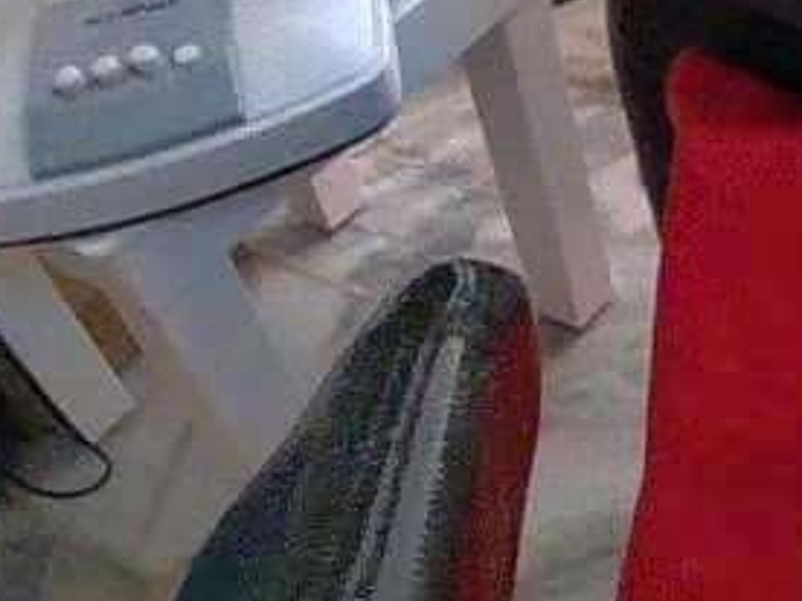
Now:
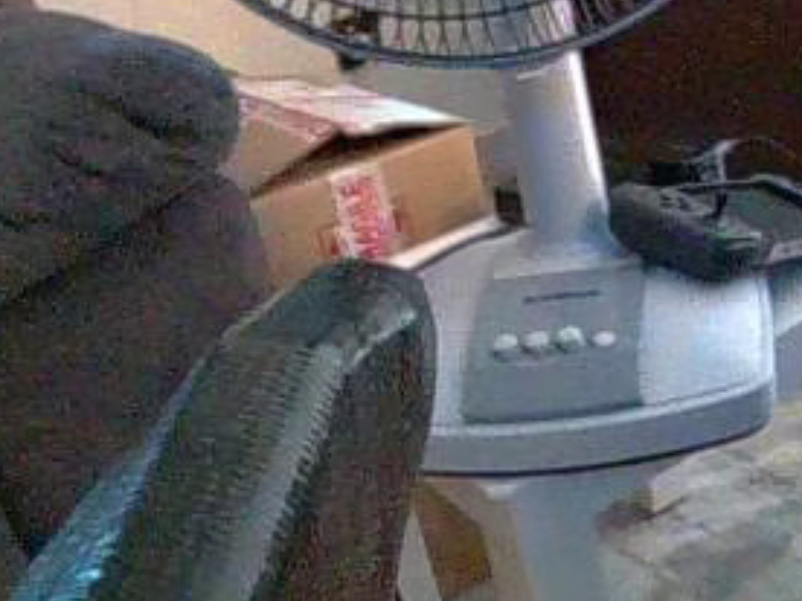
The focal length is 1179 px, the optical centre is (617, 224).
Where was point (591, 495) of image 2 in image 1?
[212, 232]
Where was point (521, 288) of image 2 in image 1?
[81, 10]
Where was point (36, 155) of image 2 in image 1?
out of view
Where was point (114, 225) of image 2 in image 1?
out of view
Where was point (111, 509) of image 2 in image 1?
on the gripper
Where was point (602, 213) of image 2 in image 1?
out of view
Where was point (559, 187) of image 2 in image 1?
out of view
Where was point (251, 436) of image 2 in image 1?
on the gripper
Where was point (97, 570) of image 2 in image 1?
on the gripper
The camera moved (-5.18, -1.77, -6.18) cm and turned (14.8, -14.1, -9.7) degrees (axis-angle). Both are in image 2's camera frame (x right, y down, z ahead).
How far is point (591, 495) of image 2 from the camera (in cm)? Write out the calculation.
Match in image 1: (212, 232)
Lens distortion: small
Corrected for the turn = (212, 232) rotated by (-14.8, 14.1, 9.7) degrees = (489, 492)
Disparity in x = 489 - 591 = -102 px
Pixels from centre = 489 - 617 = -128 px
Depth = (focal length · move right - pixels from centre · move ahead) / disparity = (1179 · (-5.18) - (-128) · (-6.18)) / (-102) = (-6107.22 - 791.04) / (-102) = -6898.26 / (-102) = 67.6 cm
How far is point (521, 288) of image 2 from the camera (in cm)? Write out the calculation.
Match in image 1: (81, 10)
Lens distortion: small
Corrected for the turn = (81, 10) rotated by (-14.8, 14.1, 9.7) degrees = (423, 265)
Disparity in x = 423 - 521 = -98 px
Pixels from centre = 423 - 617 = -194 px
Depth = (focal length · move right - pixels from centre · move ahead) / disparity = (1179 · (-5.18) - (-194) · (-6.18)) / (-98) = (-6107.22 - 1198.92) / (-98) = -7306.14 / (-98) = 74.6 cm
